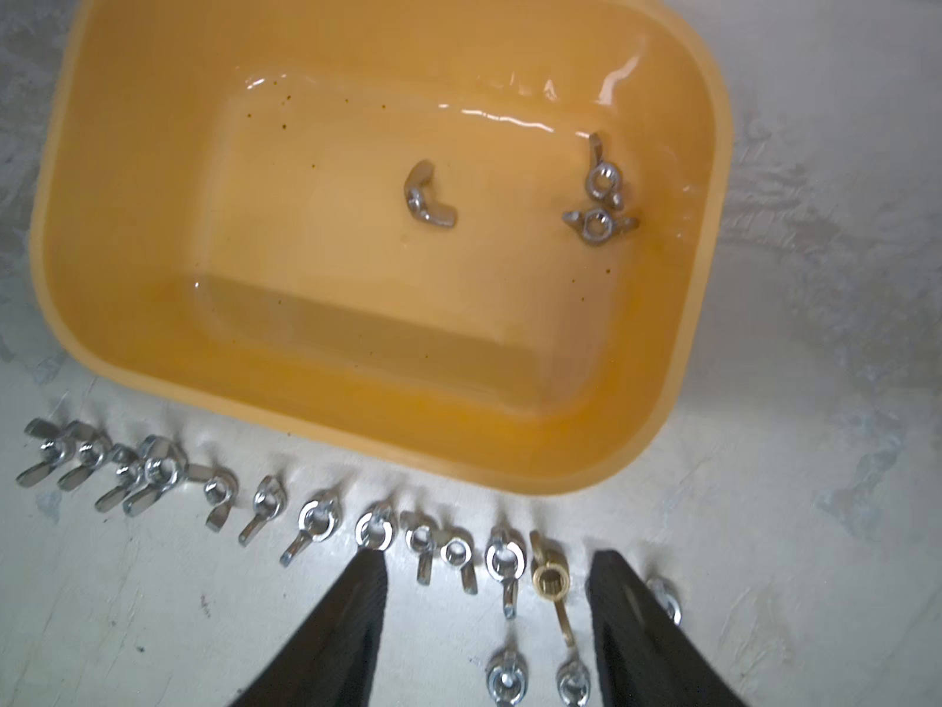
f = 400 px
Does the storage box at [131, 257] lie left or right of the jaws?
left
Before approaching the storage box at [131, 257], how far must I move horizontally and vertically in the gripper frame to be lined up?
left 16.4 centimetres and up 4.2 centimetres
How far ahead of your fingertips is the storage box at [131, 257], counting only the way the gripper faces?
around 11.5 centimetres
